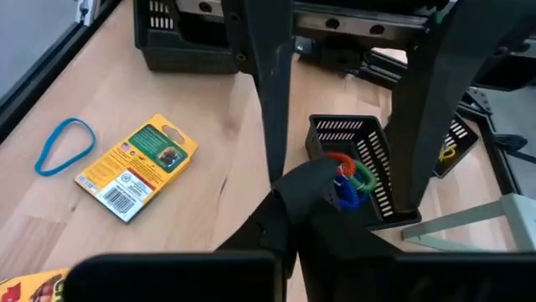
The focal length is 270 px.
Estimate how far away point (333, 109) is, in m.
0.453
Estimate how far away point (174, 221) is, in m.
0.292
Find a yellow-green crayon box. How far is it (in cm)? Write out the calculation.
Pixel: (123, 179)
Edges: (118, 143), (161, 188)
Size in the image = √((161 - 118)² + (188 - 143)²) = 62 px
Real size ≈ 7.1 cm
Depth = focal length × real size / size in the image = 270 × 7.1 / 62 = 30.9 cm
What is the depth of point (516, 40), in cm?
10.1
